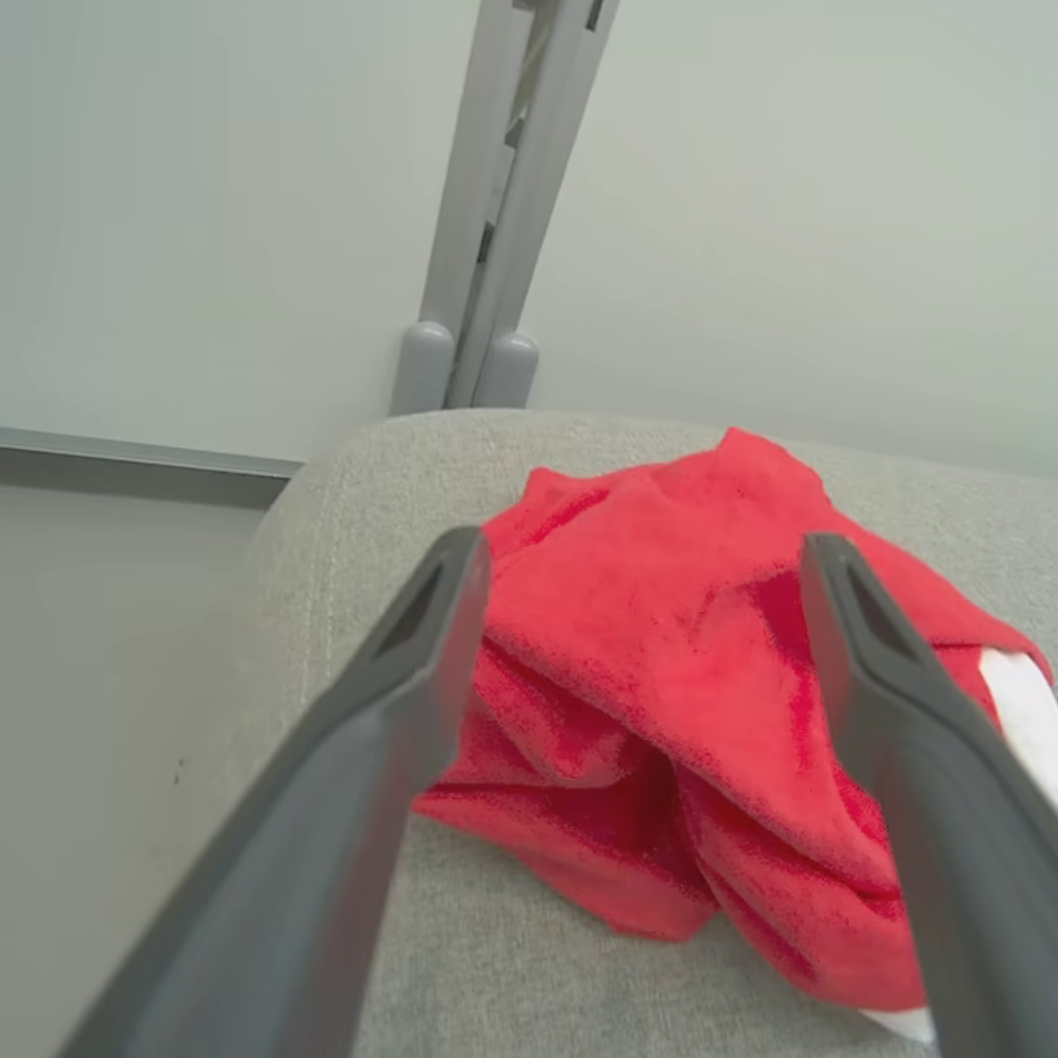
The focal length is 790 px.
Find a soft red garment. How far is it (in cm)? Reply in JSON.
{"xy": [683, 572], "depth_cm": 17.7}
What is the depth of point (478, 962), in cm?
20.0
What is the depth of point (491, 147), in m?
0.55
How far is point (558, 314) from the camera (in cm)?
65.3
